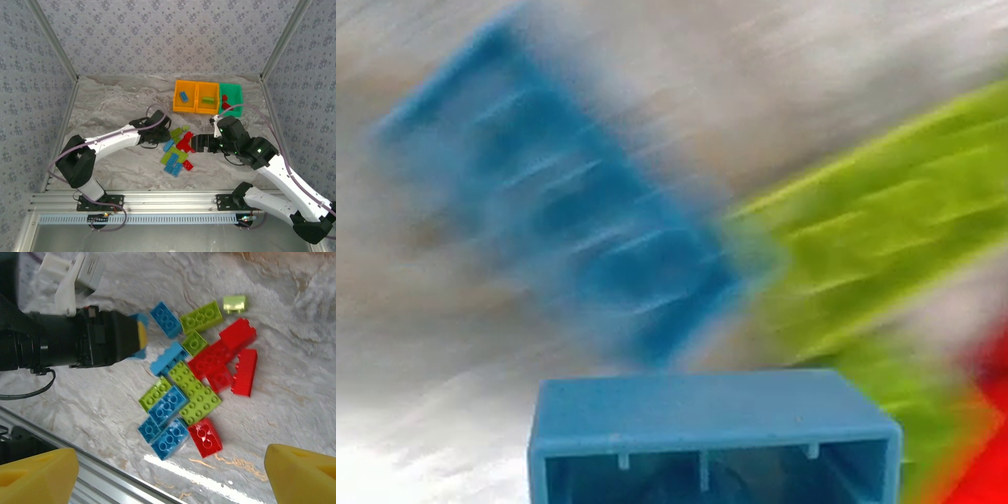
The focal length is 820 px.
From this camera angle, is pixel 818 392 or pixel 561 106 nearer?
pixel 818 392

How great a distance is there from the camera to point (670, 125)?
17.2 cm

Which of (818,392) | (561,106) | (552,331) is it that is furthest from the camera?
(552,331)

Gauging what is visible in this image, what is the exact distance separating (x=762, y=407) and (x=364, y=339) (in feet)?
0.337

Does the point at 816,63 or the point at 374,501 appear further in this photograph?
the point at 816,63

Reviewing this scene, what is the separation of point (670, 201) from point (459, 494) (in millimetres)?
71

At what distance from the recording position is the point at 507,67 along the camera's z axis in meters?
0.139

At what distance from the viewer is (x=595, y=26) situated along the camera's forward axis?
16.8cm

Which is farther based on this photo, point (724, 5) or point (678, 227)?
point (724, 5)

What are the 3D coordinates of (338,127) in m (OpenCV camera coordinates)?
(-0.060, -0.022, 0.153)

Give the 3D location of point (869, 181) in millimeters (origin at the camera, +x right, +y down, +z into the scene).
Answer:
(39, -14, 163)

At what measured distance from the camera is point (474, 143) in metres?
0.138

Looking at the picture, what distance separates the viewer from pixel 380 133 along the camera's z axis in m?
0.154

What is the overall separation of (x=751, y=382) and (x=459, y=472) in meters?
0.096

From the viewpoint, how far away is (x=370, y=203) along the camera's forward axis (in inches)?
6.06

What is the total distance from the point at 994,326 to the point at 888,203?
56 mm

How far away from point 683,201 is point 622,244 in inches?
0.52

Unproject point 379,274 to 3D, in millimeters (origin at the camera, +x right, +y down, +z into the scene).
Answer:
(-55, 4, 154)

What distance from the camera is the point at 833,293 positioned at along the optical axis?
16.0cm

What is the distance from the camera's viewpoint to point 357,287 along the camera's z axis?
153mm

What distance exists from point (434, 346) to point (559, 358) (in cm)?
2.4

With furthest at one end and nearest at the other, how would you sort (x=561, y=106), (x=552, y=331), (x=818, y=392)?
(x=552, y=331), (x=561, y=106), (x=818, y=392)

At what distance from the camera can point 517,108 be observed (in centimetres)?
14.0
